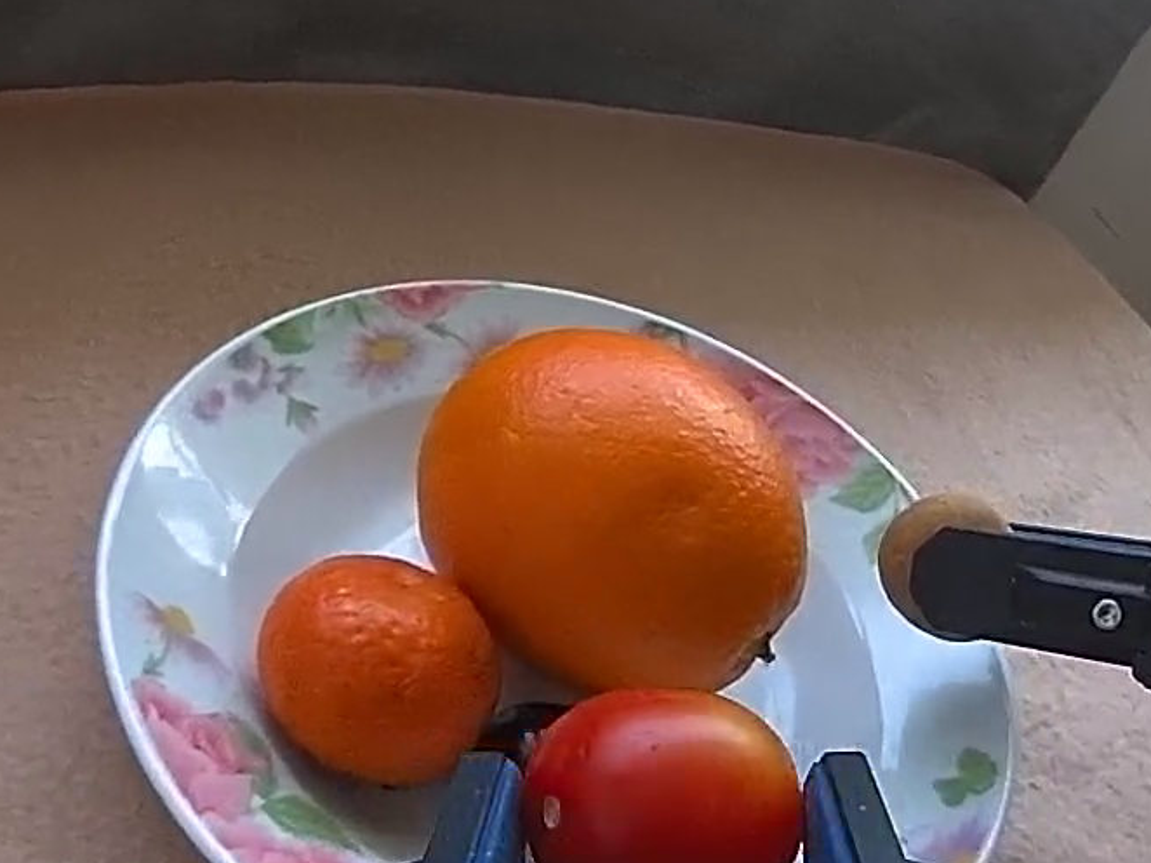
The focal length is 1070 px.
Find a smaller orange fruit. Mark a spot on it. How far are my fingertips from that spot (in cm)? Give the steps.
Where the fingertips would meet: pixel (663, 788), depth ≈ 13.1 cm
Smaller orange fruit: pixel (381, 667), depth ≈ 16.1 cm
Ahead = object depth − fingertip depth = 16.1 − 13.1 = 3.0 cm
Right of the fingertips ≈ -4.4 cm
Down from the fingertips ≈ -1.0 cm
Straight-line distance = √(ahead² + right² + down²) = √(3.0² + (-4.4)² + (-1.0)²) = 5.4 cm
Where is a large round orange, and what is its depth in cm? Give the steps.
Position in the image: (602, 493)
Opposite edges: (483, 358), (748, 665)
Apparent span = √((748 − 483)² + (665 − 358)²) = 406 px
True span ≈ 7.2 cm
Depth = focal length × true span ÷ apparent span = 1070 × 7.2 ÷ 406 = 19.0 cm
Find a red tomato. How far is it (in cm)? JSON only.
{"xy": [661, 808], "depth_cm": 10.9}
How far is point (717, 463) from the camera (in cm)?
18.0
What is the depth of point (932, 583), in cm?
18.3
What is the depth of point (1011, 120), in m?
0.470
